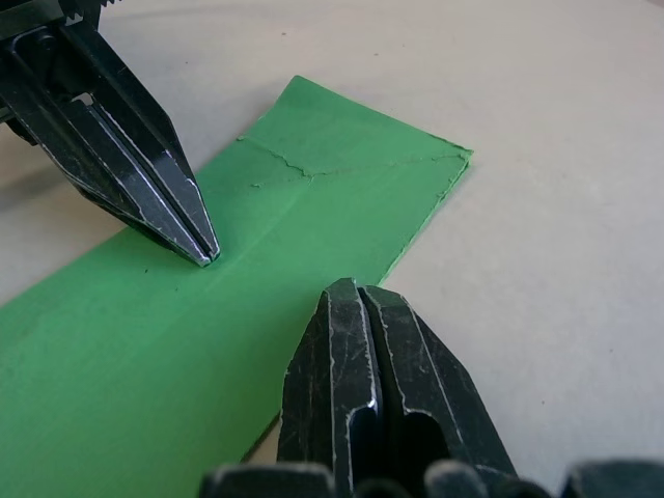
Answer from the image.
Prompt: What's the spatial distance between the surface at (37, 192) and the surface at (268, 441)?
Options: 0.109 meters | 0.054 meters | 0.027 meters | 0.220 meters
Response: 0.109 meters

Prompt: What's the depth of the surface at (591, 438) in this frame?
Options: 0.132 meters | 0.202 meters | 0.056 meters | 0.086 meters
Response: 0.086 meters

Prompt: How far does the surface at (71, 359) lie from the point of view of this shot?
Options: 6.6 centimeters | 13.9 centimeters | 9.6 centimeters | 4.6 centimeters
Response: 9.6 centimeters

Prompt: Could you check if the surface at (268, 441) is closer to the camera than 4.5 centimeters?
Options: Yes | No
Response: No

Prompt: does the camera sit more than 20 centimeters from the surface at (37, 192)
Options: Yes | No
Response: No

